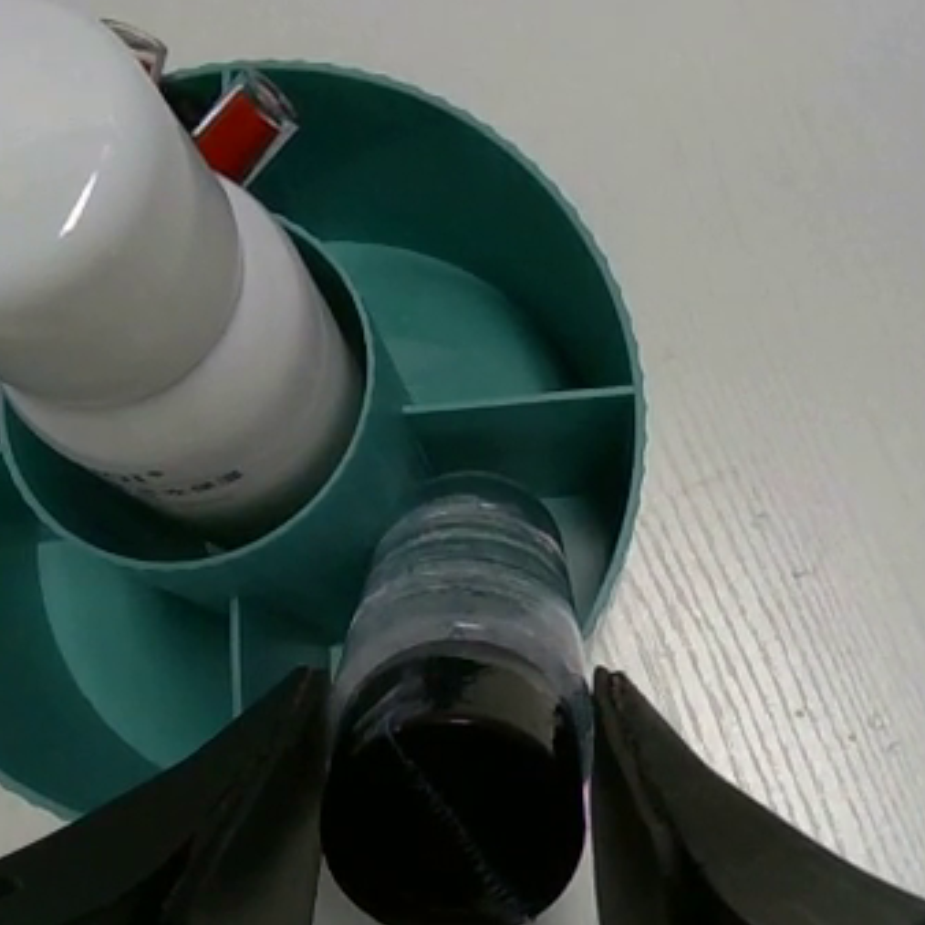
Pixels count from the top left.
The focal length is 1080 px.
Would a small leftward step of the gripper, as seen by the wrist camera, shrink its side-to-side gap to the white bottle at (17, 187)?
Yes.
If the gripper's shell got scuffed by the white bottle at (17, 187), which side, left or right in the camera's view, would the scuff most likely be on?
Left.
